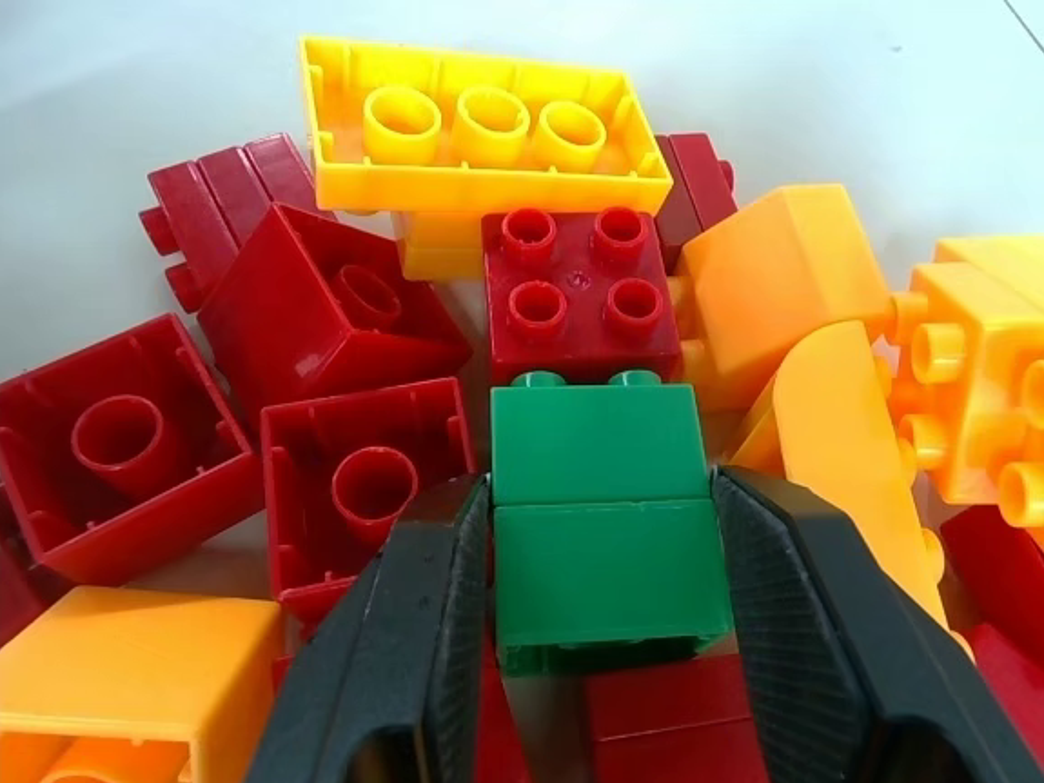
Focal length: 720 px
will need to grip the green block at pixel (609, 585), how wide is it
Give it in meters.
0.031 metres

Need depth of the green block at pixel (609, 585) from the camera. Give it in meters.
Approximately 0.095 metres.

